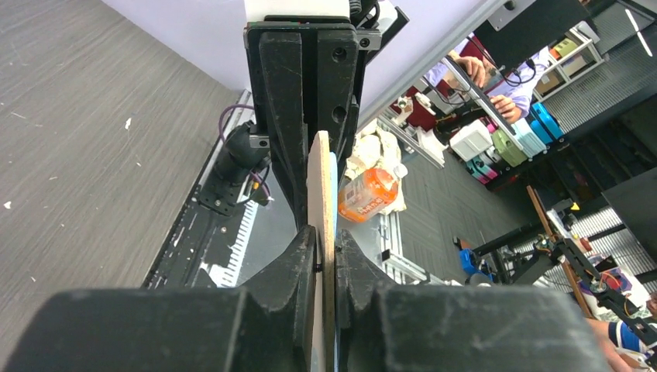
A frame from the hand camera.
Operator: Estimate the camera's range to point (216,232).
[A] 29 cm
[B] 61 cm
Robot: [B] 61 cm
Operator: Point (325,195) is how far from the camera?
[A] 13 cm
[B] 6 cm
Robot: [A] 13 cm
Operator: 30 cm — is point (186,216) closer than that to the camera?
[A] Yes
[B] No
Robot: [B] No
